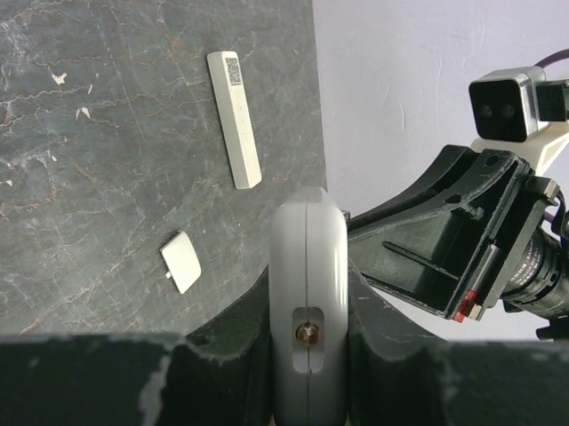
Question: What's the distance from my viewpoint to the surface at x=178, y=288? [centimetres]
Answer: 35.0

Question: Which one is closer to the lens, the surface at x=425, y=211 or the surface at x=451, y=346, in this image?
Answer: surface at x=451, y=346

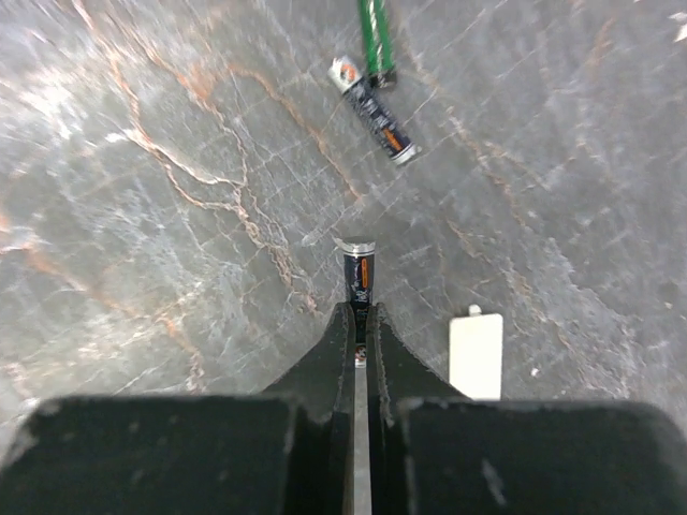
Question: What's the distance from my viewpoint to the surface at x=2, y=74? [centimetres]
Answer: 14.9

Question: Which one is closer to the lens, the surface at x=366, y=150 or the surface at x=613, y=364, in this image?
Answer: surface at x=366, y=150

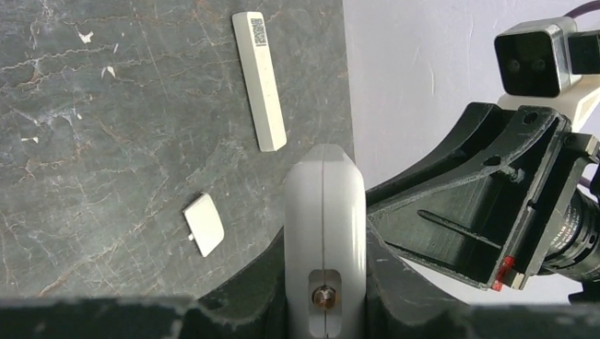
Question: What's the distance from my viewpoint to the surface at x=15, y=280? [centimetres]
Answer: 22.0

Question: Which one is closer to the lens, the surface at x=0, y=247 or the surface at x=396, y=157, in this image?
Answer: surface at x=0, y=247

